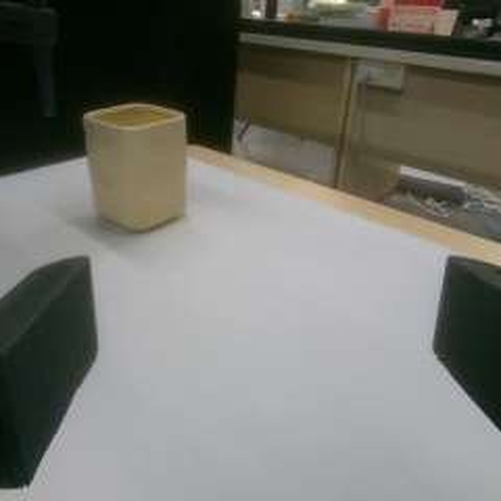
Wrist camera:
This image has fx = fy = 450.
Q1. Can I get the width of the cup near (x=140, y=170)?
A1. 9.6 centimeters.

